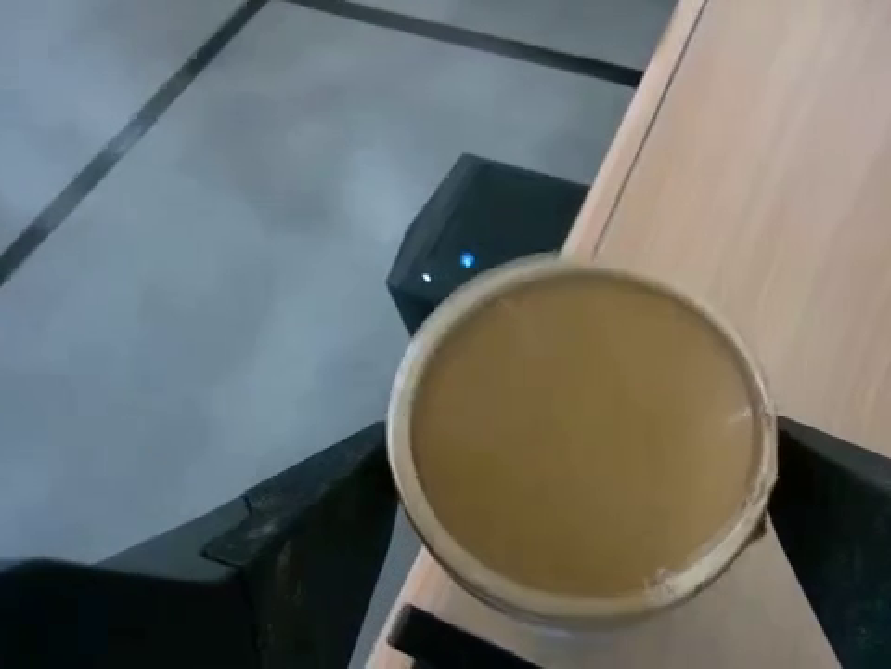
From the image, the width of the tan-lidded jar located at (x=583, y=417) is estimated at 5.9 cm.
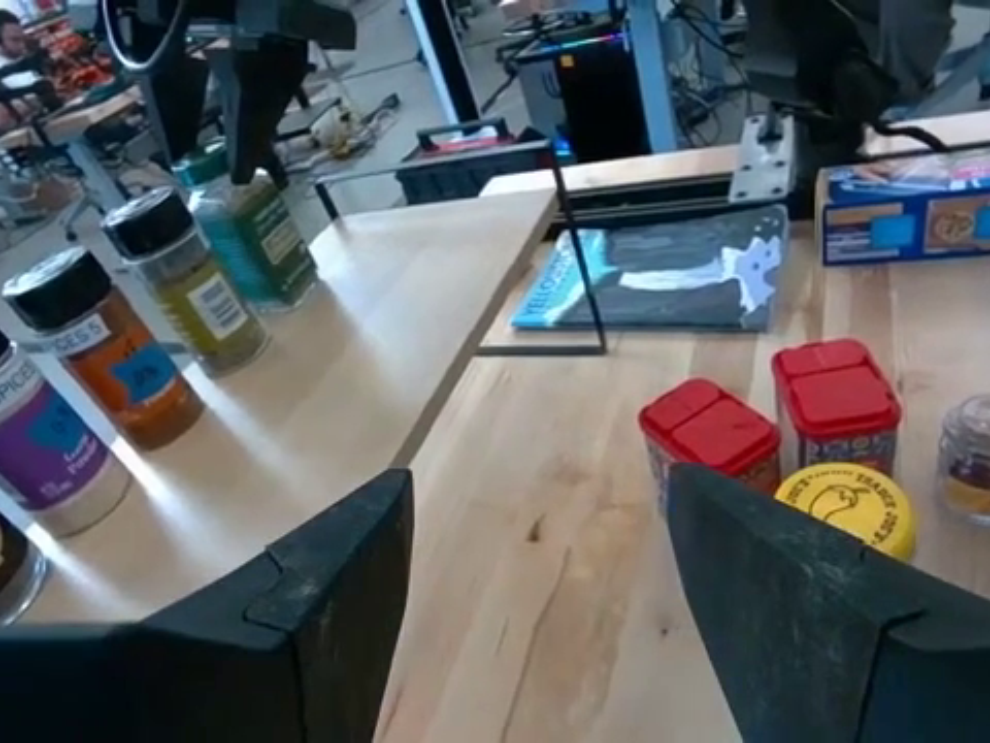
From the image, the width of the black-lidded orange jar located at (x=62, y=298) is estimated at 4.1 cm.
